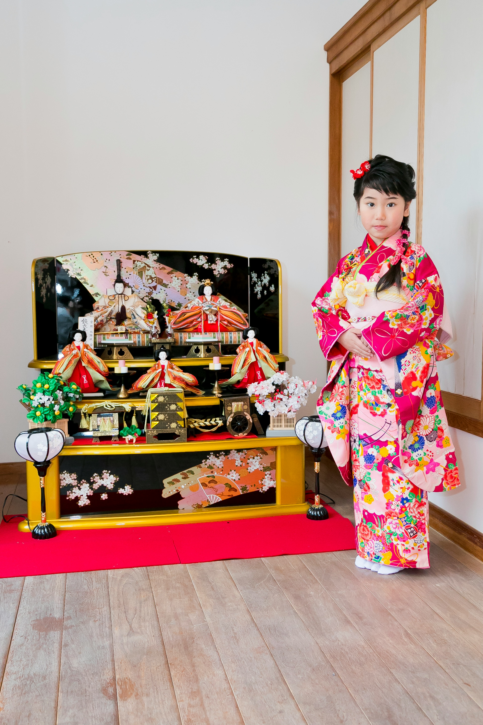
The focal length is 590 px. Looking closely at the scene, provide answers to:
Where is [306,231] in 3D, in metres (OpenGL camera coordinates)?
(0.40, 0.80, -3.60)

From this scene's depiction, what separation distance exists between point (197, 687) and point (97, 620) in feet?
1.51

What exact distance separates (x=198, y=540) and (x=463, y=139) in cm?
193

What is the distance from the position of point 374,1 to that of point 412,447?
226cm

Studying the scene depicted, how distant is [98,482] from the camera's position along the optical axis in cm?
256

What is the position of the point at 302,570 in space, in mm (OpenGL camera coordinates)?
(220, -747, -2113)

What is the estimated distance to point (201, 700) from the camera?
141 centimetres

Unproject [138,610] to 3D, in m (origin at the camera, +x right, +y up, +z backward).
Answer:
(-0.32, -0.78, -1.84)

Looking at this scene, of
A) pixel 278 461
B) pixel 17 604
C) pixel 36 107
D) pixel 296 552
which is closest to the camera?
pixel 17 604

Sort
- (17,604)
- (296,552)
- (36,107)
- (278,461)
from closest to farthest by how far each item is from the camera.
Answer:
(17,604)
(296,552)
(278,461)
(36,107)

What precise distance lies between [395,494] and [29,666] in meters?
1.25

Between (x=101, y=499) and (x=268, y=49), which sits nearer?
(x=101, y=499)

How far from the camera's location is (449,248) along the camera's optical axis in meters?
2.48

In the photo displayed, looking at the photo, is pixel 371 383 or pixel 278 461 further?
pixel 278 461

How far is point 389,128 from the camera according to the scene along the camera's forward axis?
2957 mm

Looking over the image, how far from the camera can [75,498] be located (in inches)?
100

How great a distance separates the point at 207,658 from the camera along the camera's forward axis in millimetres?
1579

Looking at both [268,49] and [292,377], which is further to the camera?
[268,49]

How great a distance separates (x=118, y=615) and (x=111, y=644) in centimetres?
16

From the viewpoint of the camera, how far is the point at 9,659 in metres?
1.58

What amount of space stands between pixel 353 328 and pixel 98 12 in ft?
8.01

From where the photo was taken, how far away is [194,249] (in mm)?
3432

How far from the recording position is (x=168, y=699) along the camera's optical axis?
1.42 meters
